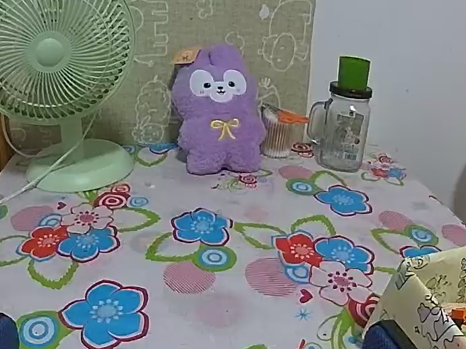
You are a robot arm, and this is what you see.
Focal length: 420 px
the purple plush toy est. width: 123 millimetres
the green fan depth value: 451 millimetres
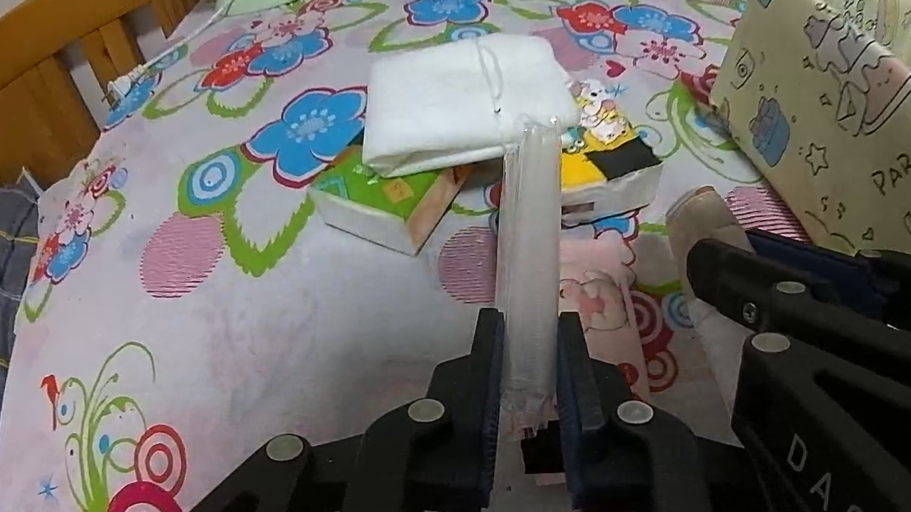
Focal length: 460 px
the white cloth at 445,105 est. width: 90 millimetres
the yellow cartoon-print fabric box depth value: 130 millimetres
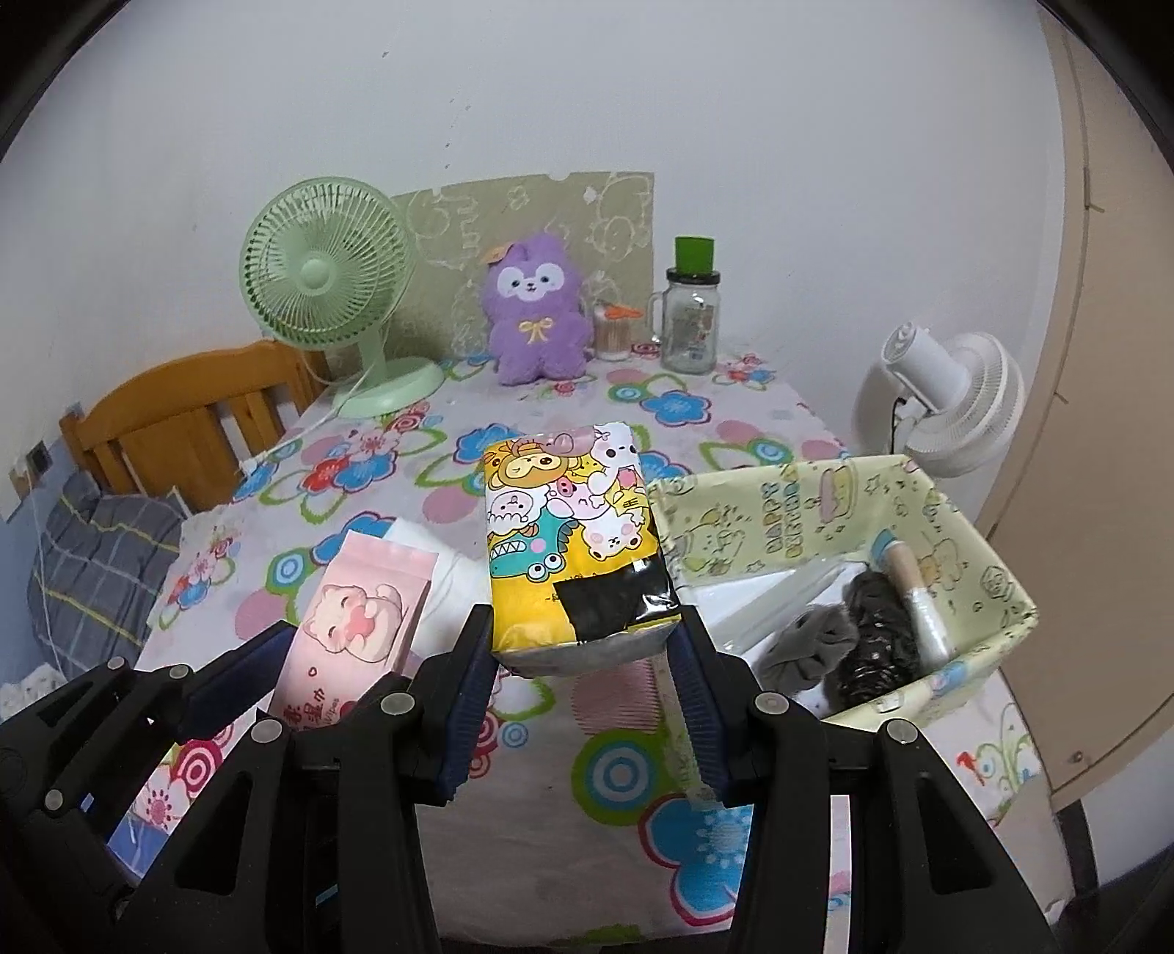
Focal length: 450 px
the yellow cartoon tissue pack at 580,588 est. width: 47 millimetres
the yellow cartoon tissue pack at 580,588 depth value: 116 millimetres
